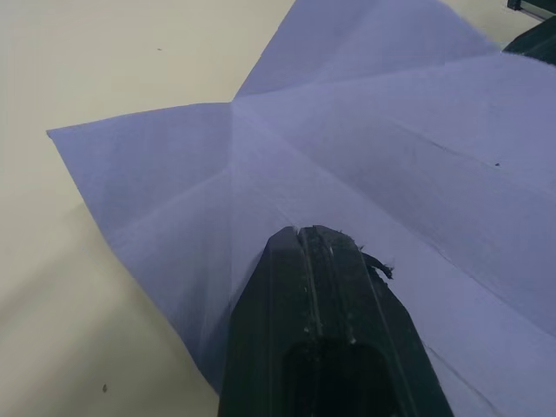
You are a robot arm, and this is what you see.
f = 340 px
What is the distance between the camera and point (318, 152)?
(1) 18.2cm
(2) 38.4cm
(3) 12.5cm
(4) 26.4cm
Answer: (3)
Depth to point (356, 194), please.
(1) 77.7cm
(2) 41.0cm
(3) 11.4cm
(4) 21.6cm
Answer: (3)
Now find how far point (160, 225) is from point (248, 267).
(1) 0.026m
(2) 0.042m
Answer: (1)
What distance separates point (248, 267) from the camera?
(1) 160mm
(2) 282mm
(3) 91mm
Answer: (3)
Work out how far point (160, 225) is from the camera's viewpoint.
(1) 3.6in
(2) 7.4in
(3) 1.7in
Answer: (1)
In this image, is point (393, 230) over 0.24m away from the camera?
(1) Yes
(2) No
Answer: (2)
